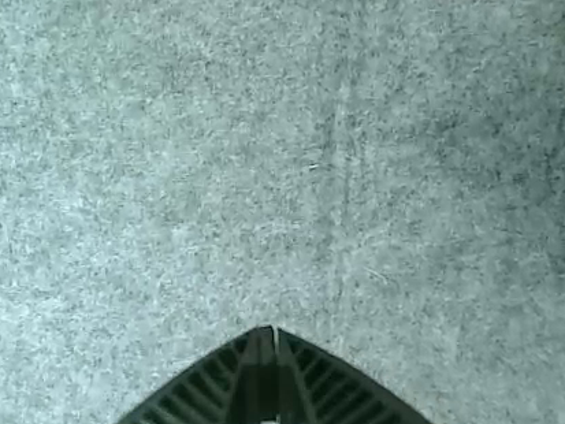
The distance between the camera and point (256, 74) comes out to 24.4 cm.
The z-distance from the camera to point (246, 110) is 24.6 cm.
In camera coordinates, point (476, 412) has a depth of 22.0 cm.
Between point (246, 110) and point (256, 74), the distance is 1.4 cm.
Point (77, 230) appears at a camera distance of 26.8 cm.
The Euclidean distance from point (334, 307) to point (75, 56) measures 15.0 cm.
The vector from point (476, 412) to point (77, 230) has a length of 17.8 cm.
The scene depth at point (334, 307) is 23.6 cm.
